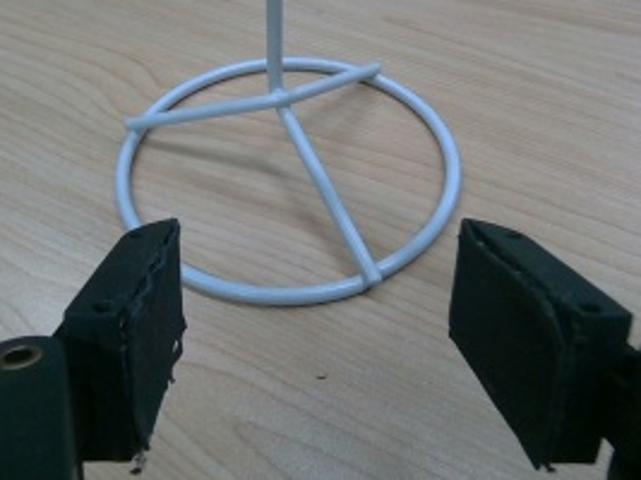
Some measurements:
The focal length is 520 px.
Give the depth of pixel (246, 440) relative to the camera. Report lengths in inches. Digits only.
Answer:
6
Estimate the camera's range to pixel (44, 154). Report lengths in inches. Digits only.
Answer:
8
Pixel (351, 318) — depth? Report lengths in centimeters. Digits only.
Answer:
17
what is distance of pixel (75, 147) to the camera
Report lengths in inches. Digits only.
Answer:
9
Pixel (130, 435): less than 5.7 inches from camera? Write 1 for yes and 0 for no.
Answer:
1
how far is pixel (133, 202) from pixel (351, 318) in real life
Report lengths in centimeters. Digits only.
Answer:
10
